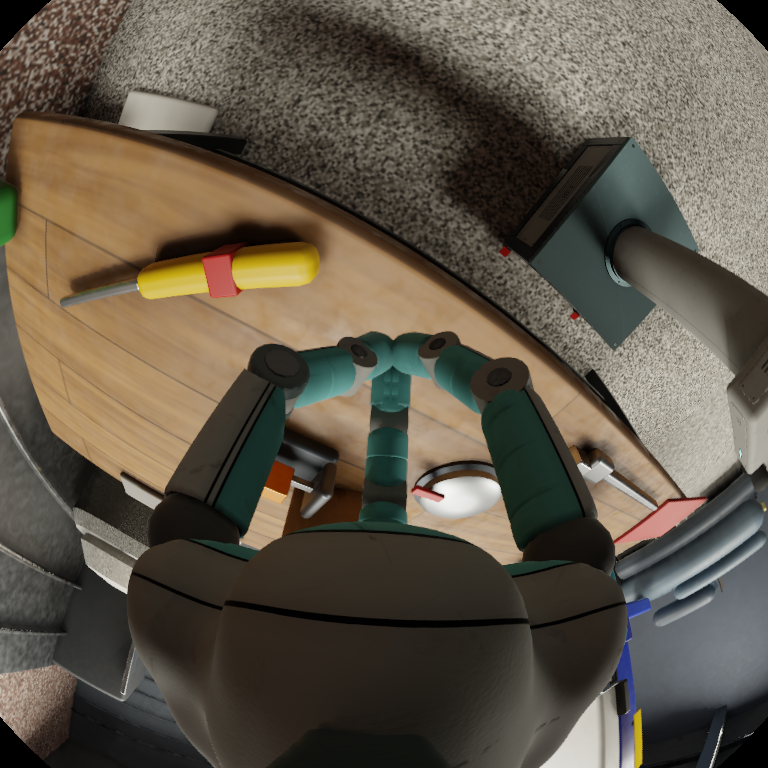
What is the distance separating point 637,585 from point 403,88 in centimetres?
498.5

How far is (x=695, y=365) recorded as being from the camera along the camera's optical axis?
112.8cm

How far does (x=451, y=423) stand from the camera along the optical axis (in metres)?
0.371

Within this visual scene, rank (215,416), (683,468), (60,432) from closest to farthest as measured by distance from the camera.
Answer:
1. (215,416)
2. (60,432)
3. (683,468)

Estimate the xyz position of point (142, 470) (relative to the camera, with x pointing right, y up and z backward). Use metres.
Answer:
(-0.557, -0.199, -0.533)

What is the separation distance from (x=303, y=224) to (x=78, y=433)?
2.579ft

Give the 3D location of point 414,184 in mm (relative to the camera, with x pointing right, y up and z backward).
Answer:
(97, 633, -827)

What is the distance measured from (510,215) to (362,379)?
39.96 inches

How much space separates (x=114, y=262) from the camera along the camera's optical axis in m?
0.244

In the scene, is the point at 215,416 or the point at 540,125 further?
the point at 540,125

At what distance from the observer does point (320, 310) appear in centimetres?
28.6

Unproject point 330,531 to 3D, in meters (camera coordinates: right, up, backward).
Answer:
(-0.006, -0.018, -0.034)

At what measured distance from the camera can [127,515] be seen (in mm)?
1107

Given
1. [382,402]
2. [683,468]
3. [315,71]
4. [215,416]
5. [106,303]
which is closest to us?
[215,416]

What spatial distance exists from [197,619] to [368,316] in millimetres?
275

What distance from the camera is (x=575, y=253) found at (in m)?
0.646

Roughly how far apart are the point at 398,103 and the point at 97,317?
0.954 meters

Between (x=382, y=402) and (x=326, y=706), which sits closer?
(x=326, y=706)

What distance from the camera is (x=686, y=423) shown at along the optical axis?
141.5cm

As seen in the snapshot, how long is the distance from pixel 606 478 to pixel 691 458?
8.942 ft

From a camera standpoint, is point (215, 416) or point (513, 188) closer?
point (215, 416)

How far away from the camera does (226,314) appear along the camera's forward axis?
29.0cm

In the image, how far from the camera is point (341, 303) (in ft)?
0.920
